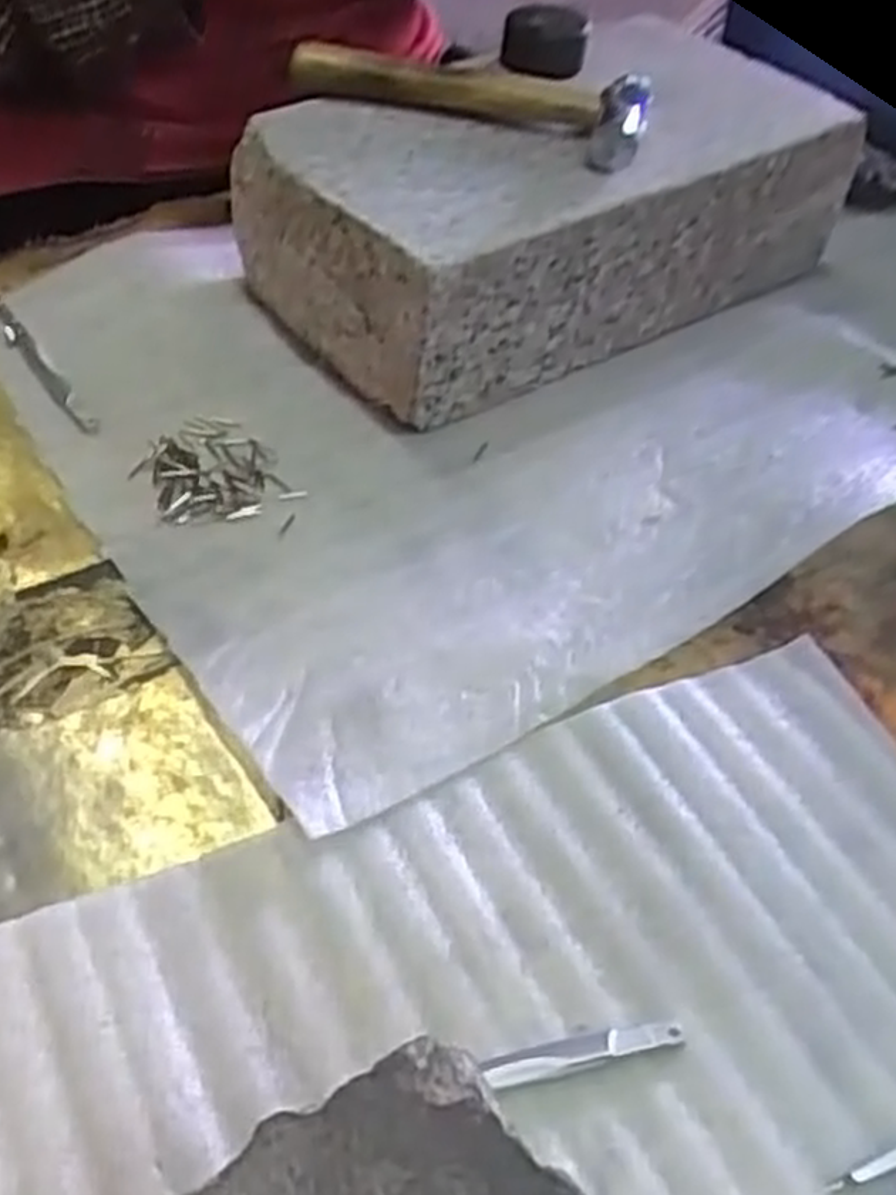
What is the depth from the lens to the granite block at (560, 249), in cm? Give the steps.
Edge pixels: (249, 289), (863, 134)
Real size across the line of sight ≈ 28.2 cm
Apparent size = √((863 − 249)² + (289 − 134)²) = 633 px
Focal length ≈ 1130 px
Distance from the camera = focal length × real size / apparent size = 1130 × 28.2 / 633 = 50.3 cm
